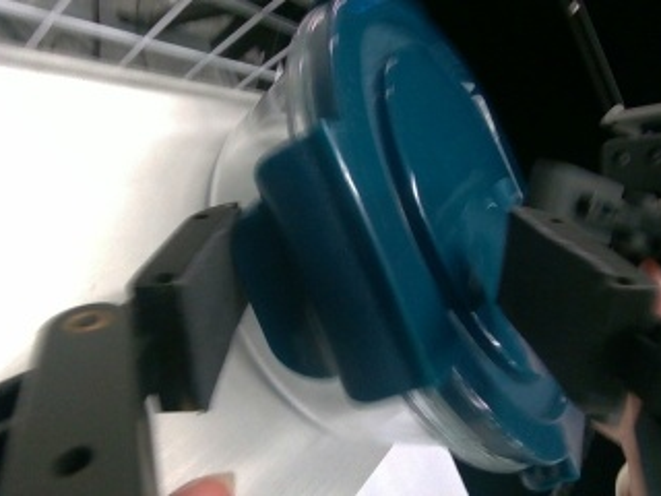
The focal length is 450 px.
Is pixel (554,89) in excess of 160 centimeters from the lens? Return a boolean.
False
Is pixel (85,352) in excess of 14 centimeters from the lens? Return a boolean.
False
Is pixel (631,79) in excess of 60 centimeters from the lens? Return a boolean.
True
